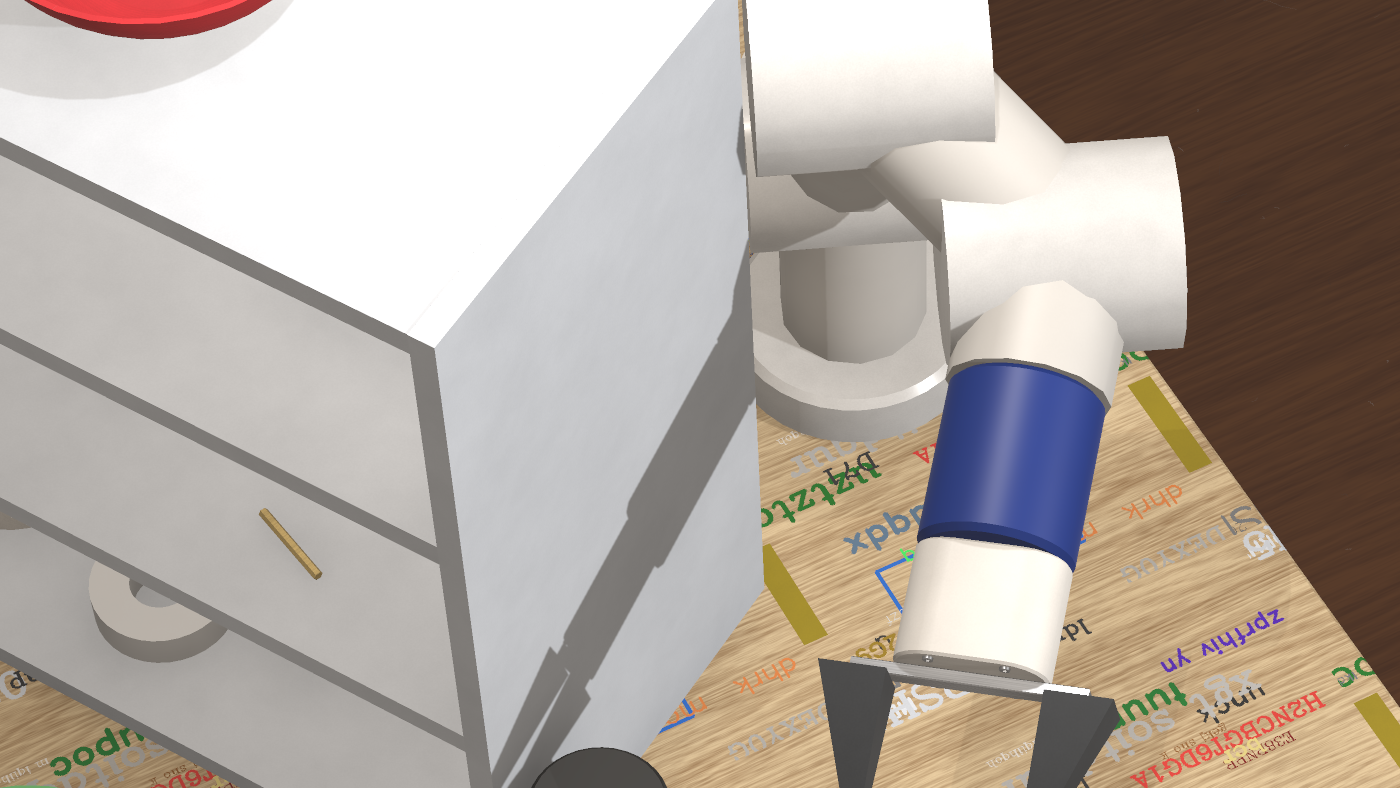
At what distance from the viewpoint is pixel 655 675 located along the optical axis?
2.307m

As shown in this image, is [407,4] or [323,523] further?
[323,523]

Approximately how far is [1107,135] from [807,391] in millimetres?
1252

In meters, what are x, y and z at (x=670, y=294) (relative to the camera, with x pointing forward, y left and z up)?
(2.115, 0.013, 0.044)

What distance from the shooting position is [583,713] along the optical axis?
7.355 feet

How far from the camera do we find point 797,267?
238.9cm

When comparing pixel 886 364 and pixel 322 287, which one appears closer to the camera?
pixel 322 287

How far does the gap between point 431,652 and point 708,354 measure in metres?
0.185

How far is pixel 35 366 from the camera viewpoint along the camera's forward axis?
2.291 meters

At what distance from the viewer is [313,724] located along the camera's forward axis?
234.1cm

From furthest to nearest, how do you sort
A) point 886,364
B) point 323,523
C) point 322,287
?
point 886,364 > point 323,523 > point 322,287

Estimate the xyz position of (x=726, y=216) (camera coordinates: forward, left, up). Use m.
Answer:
(2.135, -0.012, 0.079)

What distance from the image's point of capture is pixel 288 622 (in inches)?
86.53

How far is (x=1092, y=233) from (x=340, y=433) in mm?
340

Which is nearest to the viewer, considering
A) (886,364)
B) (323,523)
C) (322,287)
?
(322,287)

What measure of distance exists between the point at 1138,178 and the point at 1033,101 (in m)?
1.541

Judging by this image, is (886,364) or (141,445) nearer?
(141,445)

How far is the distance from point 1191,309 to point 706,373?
1385 millimetres

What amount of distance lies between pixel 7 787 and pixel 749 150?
0.463 metres

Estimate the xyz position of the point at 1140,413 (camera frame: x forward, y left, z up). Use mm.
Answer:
(2451, -224, -10)

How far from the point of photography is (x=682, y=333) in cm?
214.8

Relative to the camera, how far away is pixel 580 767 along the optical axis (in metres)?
2.192

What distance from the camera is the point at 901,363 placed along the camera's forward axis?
7.978 ft
